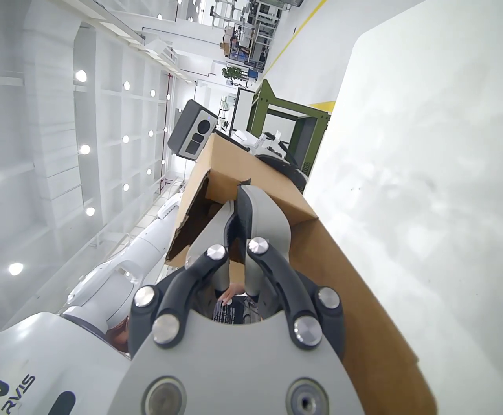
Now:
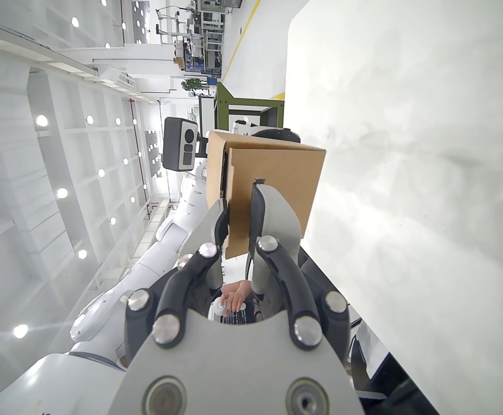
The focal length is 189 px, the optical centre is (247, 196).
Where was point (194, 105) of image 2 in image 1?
[229, 94]
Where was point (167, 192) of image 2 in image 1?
[183, 172]
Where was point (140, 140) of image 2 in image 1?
[169, 116]
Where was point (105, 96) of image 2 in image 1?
[146, 66]
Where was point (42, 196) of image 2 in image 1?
[66, 147]
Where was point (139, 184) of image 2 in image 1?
[158, 158]
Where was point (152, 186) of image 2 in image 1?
[170, 163]
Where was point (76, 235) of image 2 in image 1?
[88, 192]
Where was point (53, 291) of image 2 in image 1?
[55, 239]
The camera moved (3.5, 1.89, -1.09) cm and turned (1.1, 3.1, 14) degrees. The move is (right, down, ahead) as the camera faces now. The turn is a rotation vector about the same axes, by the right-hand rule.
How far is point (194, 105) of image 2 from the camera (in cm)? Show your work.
In image 1: (229, 94)
Lens distortion: small
With the camera's turn undone = (229, 94) rotated by (-1.1, -3.1, -14) degrees = (195, 106)
Shift in x = 195 - 194 = 1 px, too small to triangulate
Depth by eye ≈ 540.0 cm
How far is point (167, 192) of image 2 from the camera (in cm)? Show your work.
In image 1: (183, 172)
Lens distortion: small
With the camera's turn undone = (183, 172) rotated by (-1.1, -3.1, -14) degrees = (168, 193)
Shift in x = 168 - 167 = 1 px, too small to triangulate
Depth by eye ≈ 601.8 cm
